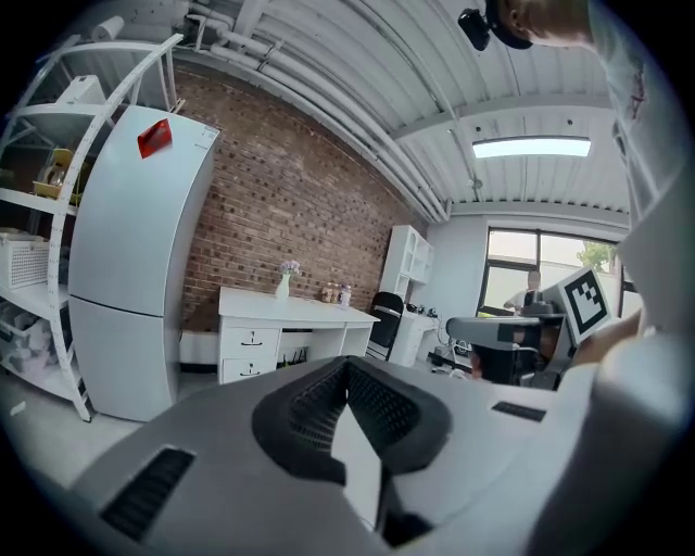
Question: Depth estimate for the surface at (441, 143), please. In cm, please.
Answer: 153.9

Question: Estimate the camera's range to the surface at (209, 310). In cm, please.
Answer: 102.0

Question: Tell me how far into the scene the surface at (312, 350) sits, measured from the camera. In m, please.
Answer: 1.482

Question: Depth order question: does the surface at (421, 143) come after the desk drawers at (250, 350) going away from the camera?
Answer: Yes

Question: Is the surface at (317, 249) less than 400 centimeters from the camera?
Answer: Yes

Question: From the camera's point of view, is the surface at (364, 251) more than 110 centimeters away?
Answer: Yes

